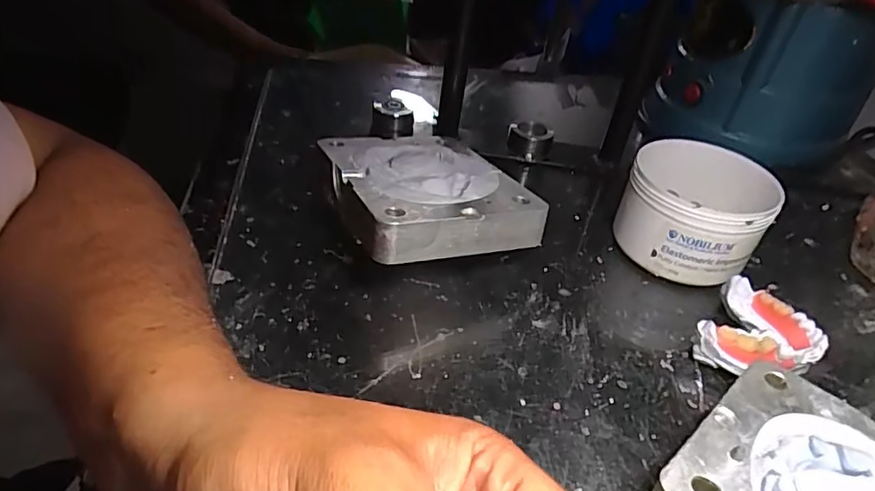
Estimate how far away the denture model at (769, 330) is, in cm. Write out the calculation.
Opposite edges: (722, 286), (826, 352)
Real span ≈ 6.9 cm
Span in pixels = sqrt((826 - 722)^2 + (352 - 286)^2) = 123 px
Focal length ≈ 550 px
Distance = focal length * real span / span in pixels = 550 * 6.9 / 123 = 30.9 cm
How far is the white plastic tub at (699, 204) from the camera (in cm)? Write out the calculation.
Opposite edges: (629, 172), (775, 221)
Real span ≈ 10.3 cm
Span in pixels = sqrt((775 - 629)^2 + (221 - 172)^2) = 154 px
Distance = focal length * real span / span in pixels = 550 * 10.3 / 154 = 36.8 cm
